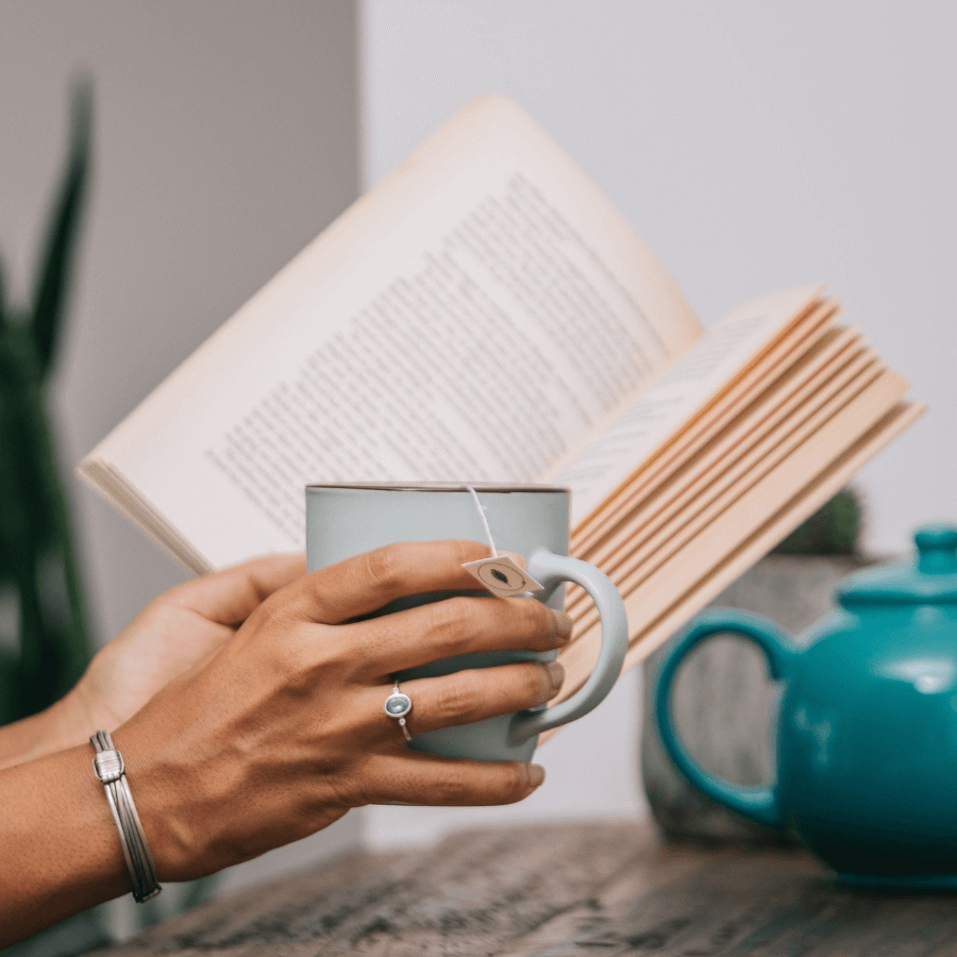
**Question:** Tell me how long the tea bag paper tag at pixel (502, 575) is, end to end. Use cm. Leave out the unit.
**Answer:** 2.4

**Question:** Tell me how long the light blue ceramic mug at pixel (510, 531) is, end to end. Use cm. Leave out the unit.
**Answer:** 10.9

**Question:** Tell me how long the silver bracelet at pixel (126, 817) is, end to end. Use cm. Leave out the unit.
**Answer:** 5.4

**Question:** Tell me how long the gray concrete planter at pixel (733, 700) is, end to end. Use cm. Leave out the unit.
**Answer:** 15.3

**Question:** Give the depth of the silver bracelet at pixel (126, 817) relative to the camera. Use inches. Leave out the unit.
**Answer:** 19.3

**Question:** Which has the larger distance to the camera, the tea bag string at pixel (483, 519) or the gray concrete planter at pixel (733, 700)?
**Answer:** gray concrete planter

